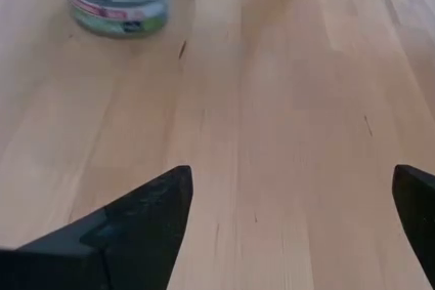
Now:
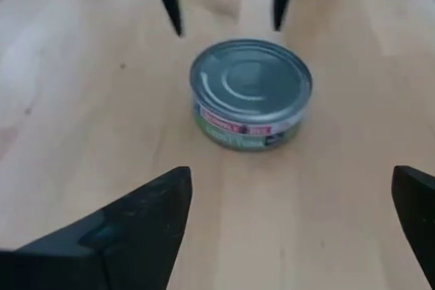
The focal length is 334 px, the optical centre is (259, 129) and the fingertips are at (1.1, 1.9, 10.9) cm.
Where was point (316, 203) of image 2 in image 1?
[254, 180]
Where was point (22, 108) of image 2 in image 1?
out of view
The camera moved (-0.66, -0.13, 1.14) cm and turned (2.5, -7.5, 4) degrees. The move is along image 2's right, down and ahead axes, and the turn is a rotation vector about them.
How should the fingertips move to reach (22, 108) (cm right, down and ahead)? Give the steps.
Same point in image 1: out of view, so can't triangulate
Estimated depth ~ 23.2 cm
Right of the camera ~ -16.7 cm
Down from the camera ~ -1.5 cm
Offset = (right, down, depth) - fingertips = (-16.7, -1.5, 23.2) - (1.1, 1.9, 10.9) = (-17.8, -3.4, 12.3) cm
Between the fingers? no
